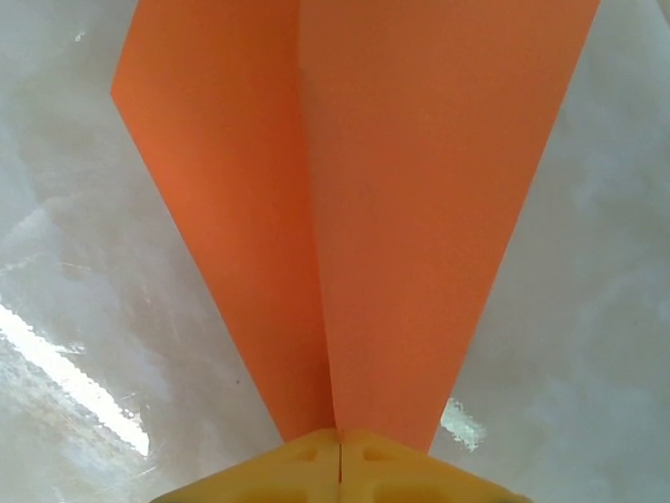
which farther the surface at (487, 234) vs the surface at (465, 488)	The surface at (487, 234).
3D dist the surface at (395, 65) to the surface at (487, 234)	4.7 cm.
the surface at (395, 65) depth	11.9 cm.
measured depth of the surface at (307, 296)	11.5 cm.
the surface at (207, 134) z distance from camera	11.0 cm.
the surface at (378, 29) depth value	11.8 cm.
